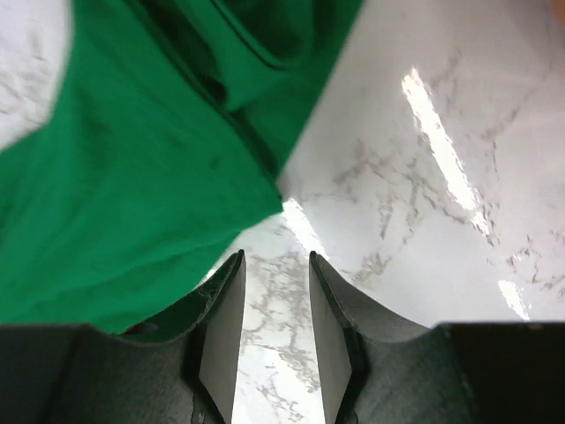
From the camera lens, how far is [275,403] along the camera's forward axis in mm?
257

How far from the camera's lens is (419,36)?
0.140 metres

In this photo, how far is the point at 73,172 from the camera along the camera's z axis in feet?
0.616

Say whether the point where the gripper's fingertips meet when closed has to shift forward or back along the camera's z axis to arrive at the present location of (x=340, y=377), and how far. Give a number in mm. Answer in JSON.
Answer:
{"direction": "back", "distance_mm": 75}

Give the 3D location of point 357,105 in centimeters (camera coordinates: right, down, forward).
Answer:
(3.5, -4.9, 15.6)

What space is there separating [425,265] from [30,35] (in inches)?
9.40

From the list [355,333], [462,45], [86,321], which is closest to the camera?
[355,333]

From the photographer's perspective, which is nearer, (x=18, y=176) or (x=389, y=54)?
(x=389, y=54)

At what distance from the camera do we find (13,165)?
0.212m

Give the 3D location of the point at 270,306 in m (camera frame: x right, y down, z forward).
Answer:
(-0.007, 0.059, 0.217)

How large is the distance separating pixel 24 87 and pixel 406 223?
22.1 centimetres

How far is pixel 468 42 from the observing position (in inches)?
5.41

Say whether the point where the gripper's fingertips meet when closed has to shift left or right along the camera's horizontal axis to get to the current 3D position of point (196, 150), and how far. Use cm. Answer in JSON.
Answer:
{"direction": "left", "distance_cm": 4.0}

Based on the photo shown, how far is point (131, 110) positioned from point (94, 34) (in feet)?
0.117

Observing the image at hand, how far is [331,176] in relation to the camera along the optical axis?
0.173 metres

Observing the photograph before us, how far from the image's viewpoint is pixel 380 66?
0.148 meters

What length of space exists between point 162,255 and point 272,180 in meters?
0.080

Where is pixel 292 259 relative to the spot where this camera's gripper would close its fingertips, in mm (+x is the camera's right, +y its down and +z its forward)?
(9, 6, 50)

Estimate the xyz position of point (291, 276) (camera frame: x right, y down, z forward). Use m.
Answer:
(0.006, 0.037, 0.204)

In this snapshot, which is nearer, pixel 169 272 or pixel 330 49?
pixel 330 49

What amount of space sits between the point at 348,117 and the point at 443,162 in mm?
49

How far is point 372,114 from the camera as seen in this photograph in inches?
6.17

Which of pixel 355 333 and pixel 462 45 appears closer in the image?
pixel 355 333

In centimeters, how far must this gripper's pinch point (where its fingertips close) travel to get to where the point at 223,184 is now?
5.3

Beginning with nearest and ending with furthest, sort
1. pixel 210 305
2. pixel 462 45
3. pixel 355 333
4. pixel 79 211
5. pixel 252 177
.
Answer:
pixel 355 333 → pixel 210 305 → pixel 462 45 → pixel 252 177 → pixel 79 211

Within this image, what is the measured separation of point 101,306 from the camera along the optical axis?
9.51 inches

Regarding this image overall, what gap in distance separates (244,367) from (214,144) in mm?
164
